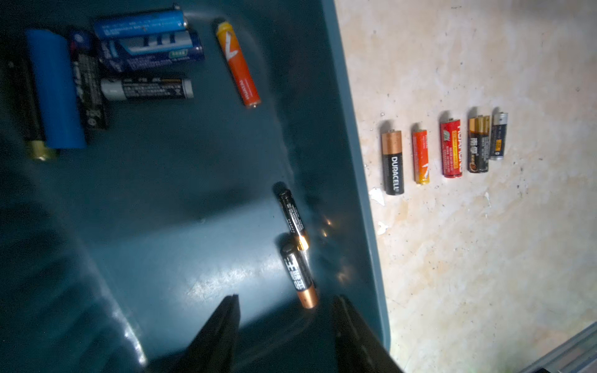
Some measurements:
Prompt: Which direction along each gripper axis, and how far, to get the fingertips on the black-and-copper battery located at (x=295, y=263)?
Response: 0.3 cm to the right / 2.7 cm down / 5.0 cm forward

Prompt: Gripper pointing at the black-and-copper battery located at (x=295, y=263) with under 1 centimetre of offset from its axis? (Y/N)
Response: N

